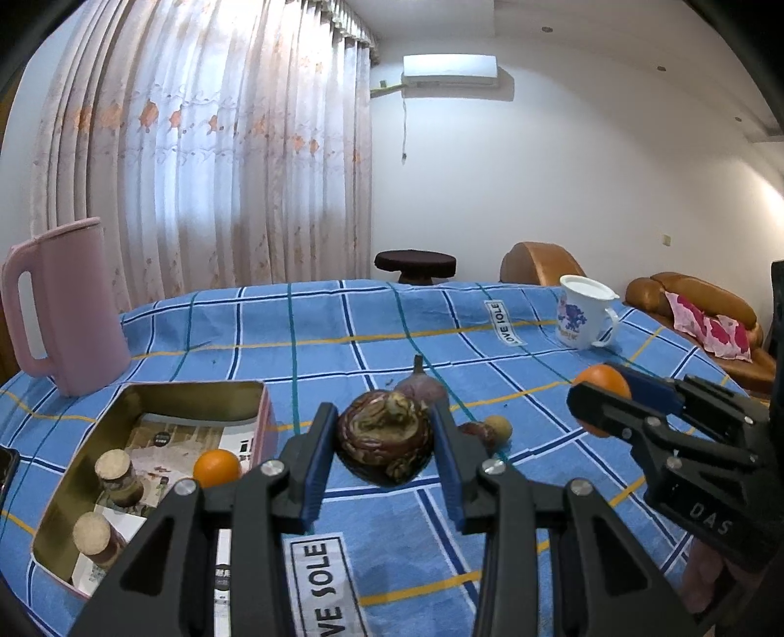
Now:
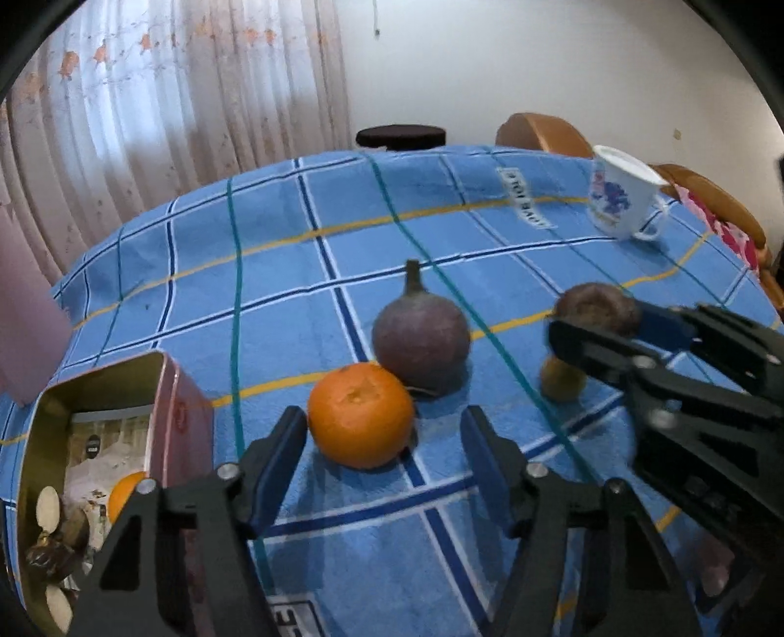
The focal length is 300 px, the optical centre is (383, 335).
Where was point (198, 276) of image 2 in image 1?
[258, 350]
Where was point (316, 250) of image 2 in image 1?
[351, 350]
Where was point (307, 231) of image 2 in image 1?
[345, 336]
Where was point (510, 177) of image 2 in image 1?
[494, 307]
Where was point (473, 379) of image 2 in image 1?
hidden
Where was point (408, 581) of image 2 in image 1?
[404, 529]
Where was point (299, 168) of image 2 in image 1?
[343, 288]
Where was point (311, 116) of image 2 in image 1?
[338, 233]
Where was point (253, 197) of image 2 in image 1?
[305, 303]
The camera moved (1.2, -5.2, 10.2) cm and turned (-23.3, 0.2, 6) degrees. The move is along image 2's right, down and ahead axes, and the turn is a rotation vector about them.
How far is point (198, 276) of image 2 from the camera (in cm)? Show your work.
In image 1: (258, 350)
Lens distortion: too large to triangulate
Estimated depth ≈ 24.2 cm
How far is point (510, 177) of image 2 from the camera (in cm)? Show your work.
In image 1: (494, 307)
Lens distortion: too large to triangulate
Estimated depth ≈ 29.2 cm
